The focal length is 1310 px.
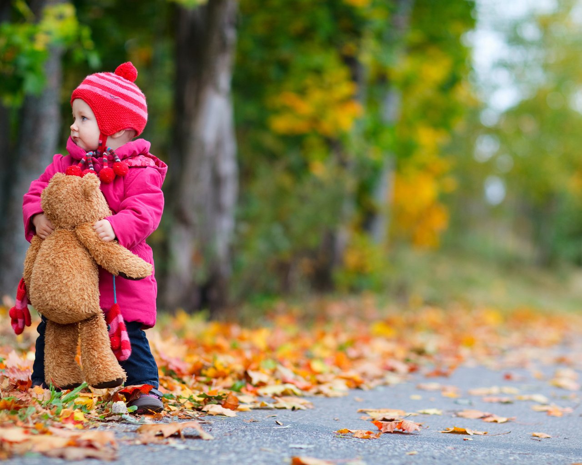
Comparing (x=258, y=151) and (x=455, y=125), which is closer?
(x=258, y=151)

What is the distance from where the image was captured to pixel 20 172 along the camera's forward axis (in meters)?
12.7

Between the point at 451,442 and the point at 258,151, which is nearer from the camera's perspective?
the point at 451,442

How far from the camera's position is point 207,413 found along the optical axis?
267 inches

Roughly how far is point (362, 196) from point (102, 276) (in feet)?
80.6

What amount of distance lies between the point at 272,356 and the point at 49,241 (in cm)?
491

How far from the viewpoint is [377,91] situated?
30422 millimetres

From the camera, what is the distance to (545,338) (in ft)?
65.5

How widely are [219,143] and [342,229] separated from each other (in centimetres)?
835

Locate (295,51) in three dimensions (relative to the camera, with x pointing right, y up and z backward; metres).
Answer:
(0.08, 3.14, -22.77)

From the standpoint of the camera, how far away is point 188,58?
17.5 m

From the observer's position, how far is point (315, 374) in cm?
992

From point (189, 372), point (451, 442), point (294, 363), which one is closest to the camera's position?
point (451, 442)

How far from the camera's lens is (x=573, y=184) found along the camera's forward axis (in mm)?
60344

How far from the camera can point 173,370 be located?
27.5 feet

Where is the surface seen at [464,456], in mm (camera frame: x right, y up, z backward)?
(748, -968, -5668)

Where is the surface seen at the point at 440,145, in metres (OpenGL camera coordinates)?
(5.18, 3.04, -45.47)

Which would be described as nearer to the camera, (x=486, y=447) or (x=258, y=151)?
(x=486, y=447)

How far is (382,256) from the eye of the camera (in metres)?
27.4

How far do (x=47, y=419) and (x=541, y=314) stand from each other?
2528 centimetres

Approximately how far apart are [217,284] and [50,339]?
11444mm

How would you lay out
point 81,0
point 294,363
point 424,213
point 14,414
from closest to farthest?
point 14,414 < point 294,363 < point 81,0 < point 424,213

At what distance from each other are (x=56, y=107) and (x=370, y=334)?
18.1 ft
